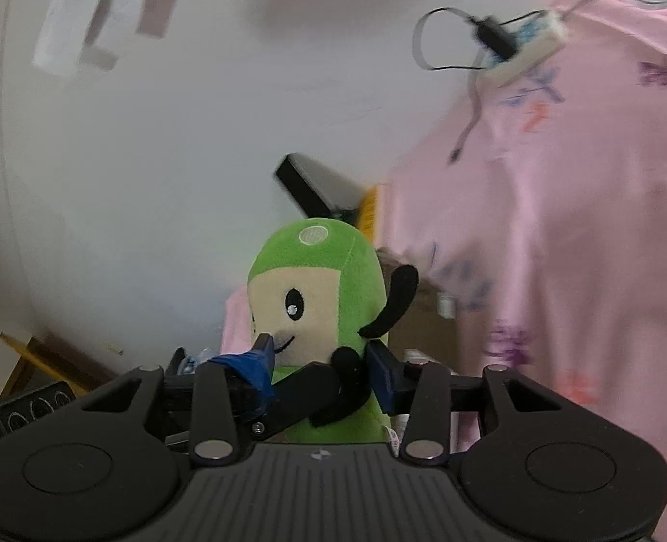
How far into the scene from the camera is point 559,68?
0.356m

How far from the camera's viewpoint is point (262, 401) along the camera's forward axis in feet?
0.318

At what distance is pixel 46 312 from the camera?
5.039 ft

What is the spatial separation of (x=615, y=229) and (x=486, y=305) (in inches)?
5.73

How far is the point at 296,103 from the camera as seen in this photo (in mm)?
645

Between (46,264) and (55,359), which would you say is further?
(55,359)

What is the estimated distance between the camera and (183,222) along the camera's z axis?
0.912 m

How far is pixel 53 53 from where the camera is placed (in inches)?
12.48

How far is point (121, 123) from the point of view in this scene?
70.7 centimetres

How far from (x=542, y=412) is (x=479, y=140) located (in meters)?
0.500

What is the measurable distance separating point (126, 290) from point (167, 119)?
2.514 ft

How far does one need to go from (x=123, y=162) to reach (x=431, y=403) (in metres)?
0.962

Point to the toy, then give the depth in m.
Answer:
(319, 291), 0.163 m

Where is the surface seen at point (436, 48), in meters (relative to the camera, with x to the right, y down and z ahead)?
(0.184, -0.387, 0.526)

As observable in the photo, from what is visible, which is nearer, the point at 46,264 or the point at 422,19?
the point at 422,19

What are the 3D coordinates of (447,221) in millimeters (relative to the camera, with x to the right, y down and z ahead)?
(152, -64, 459)

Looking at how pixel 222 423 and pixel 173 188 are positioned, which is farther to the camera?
pixel 173 188

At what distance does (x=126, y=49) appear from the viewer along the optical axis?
0.343m
